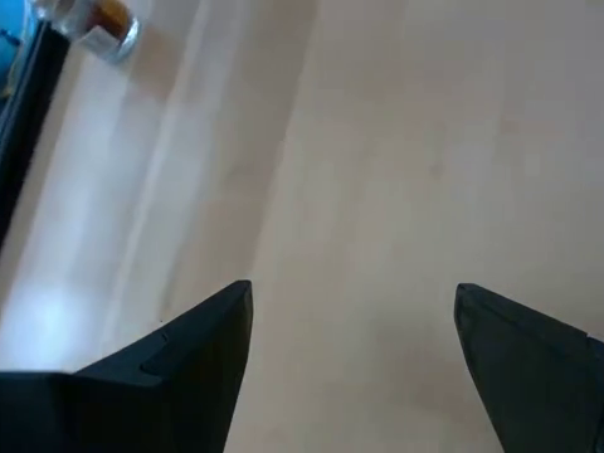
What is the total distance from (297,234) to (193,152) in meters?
0.09

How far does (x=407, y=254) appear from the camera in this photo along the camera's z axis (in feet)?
0.50

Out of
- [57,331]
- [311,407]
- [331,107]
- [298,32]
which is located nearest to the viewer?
[311,407]

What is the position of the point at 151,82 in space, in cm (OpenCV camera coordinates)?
(-9.7, -9.3, 26.4)

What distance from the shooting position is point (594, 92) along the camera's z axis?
0.437 ft

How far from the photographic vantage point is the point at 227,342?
0.271ft

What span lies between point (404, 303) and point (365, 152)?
0.07 meters

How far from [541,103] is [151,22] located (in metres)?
0.26

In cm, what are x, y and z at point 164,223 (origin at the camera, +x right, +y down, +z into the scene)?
(-7.5, -0.2, 22.4)

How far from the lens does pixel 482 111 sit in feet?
0.49

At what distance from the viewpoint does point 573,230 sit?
0.415 ft

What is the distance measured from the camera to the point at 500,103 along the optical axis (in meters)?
0.15

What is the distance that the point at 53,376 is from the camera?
0.04 meters

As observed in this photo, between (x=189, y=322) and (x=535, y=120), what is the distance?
0.434 ft

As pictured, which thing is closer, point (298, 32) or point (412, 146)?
point (412, 146)

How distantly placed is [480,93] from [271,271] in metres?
0.11

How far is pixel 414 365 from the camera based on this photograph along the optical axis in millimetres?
140

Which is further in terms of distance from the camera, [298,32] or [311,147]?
[298,32]

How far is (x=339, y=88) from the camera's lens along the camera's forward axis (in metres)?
0.19

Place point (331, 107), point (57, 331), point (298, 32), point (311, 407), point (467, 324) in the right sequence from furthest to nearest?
point (57, 331) > point (298, 32) > point (331, 107) > point (311, 407) > point (467, 324)

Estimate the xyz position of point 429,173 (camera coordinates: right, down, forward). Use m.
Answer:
(0.049, -0.020, 0.155)

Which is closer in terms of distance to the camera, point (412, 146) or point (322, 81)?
point (412, 146)
